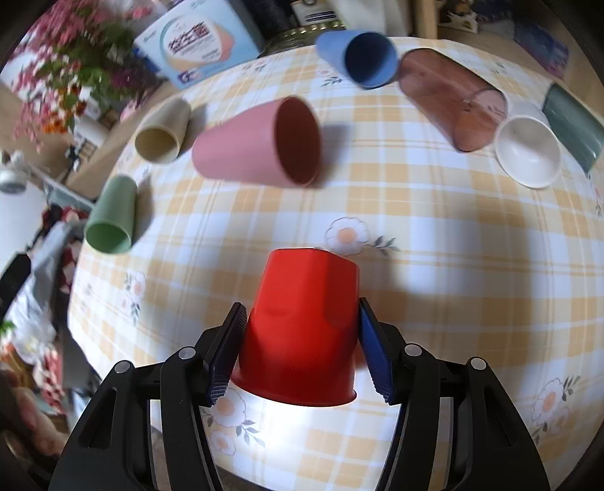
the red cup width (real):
4.9 cm
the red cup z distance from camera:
8.7 cm
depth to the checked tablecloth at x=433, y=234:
14.2 cm
